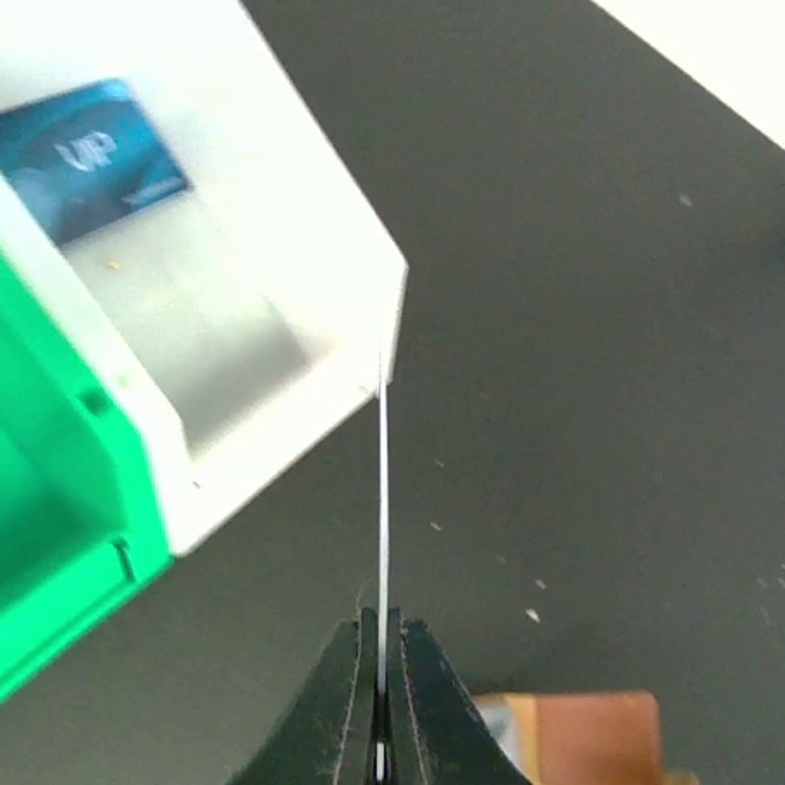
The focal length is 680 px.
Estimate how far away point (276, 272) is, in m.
0.293
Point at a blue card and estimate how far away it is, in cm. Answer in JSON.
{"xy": [83, 155], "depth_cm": 26.5}
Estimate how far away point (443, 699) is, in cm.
6.7
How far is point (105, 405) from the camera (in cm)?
18.3
